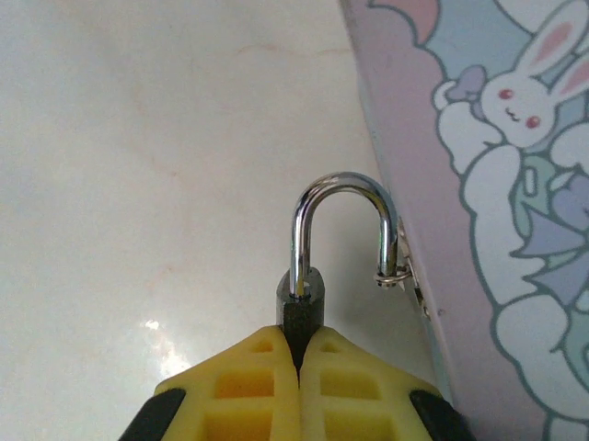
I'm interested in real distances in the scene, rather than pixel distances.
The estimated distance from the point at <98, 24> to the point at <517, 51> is 20.7 centimeters.
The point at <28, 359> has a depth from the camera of 16.4 centimeters.
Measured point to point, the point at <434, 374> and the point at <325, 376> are 7.2 centimeters apart.
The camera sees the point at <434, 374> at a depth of 12.3 centimeters.
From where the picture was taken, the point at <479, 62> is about 6.3 centimeters away.
